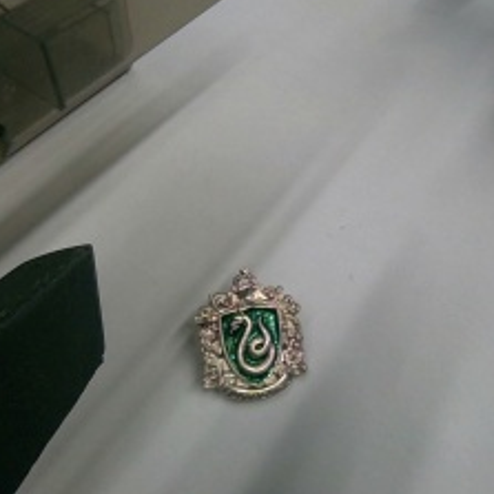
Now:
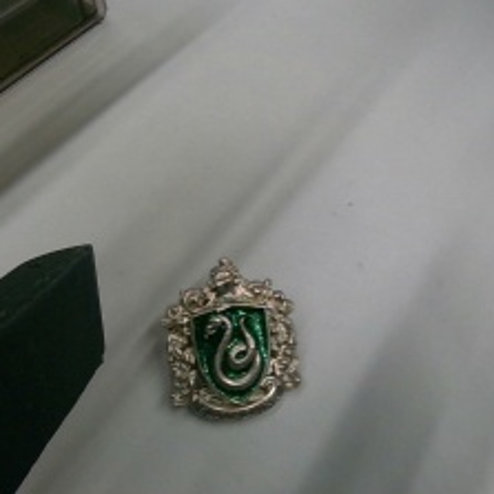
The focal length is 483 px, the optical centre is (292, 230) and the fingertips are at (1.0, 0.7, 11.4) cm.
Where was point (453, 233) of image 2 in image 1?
[425, 251]
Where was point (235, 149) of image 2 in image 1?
[246, 181]
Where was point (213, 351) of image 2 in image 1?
[237, 343]
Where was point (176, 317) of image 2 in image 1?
[206, 316]
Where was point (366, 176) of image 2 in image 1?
[355, 204]
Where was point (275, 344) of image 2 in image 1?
[286, 338]
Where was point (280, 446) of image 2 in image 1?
[289, 422]
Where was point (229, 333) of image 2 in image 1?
[249, 329]
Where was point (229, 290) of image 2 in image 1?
[249, 294]
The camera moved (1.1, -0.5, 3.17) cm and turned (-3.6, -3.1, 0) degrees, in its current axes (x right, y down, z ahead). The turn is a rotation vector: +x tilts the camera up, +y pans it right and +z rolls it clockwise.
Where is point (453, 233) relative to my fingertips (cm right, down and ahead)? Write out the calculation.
Same point in image 1: (425, 251)
Lens distortion: small, but there's too little parallax to triangulate reliably
Estimated depth ≈ 15.9 cm
Right of the camera = (x - centre x) * depth / focal length = (453 - 292) * 15.9 / 483 = 5.3 cm
Down from the camera = (y - centre y) * depth / focal length = (233 - 230) * 15.9 / 483 = 0.1 cm
From the fingertips = (right, down, depth) - fingertips = (5.3, 0.1, 15.9) - (1.0, 0.7, 11.4) = (4.3, -0.6, 4.5) cm
Is that point where the fingertips would close? no
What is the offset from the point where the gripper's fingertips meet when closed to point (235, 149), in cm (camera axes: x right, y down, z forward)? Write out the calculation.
Same point in image 1: (246, 181)
Lens distortion: small
Corrected for the turn = (246, 181) rotated by (3.6, 3.1, 0) degrees = (272, 150)
Disparity in x = 272 - 235 = 37 px
Pixels from centre = 272 - 292 = -20 px
Depth = (focal length * move right - pixels from centre * move ahead) / disparity = (483 * 1.1 - (-20) * 3.17) / 37 = (531.3 - (-63.4)) / 37 = 594.7 / 37 = 16.1 cm
Right of the camera = (x - centre x) * depth / focal length = (235 - 292) * 16.1 / 483 = -1.9 cm
Down from the camera = (y - centre y) * depth / focal length = (149 - 230) * 16.1 / 483 = -2.7 cm
From the fingertips = (right, down, depth) - fingertips = (-1.9, -2.7, 16.1) - (1.0, 0.7, 11.4) = (-2.9, -3.4, 4.7) cm
Is that point where the fingertips would close? no
